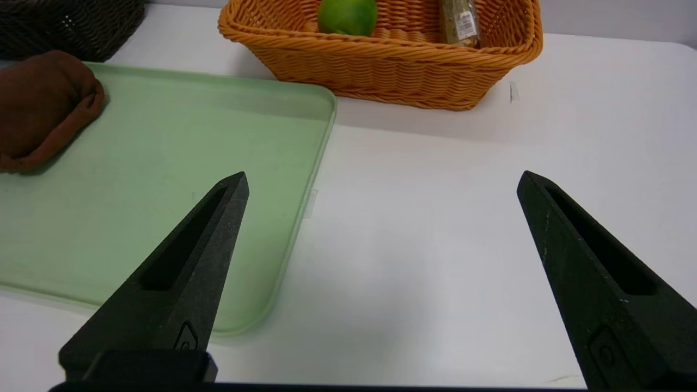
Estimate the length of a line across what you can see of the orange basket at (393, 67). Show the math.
True span ≈ 25.8 cm
Edge pixels: (254, 54), (538, 54)
Apparent span = 538 − 254 = 284 px
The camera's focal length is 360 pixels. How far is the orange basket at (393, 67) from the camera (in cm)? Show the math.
Depth = focal length × true span ÷ apparent span = 360 × 25.8 ÷ 284 = 32.7 cm
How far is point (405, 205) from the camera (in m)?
0.31
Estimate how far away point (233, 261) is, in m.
0.28
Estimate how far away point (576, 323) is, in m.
0.09
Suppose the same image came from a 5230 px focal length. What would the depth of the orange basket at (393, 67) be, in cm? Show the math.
Depth = focal length × true span ÷ apparent span = 5230 × 25.8 ÷ 284 = 475.1 cm
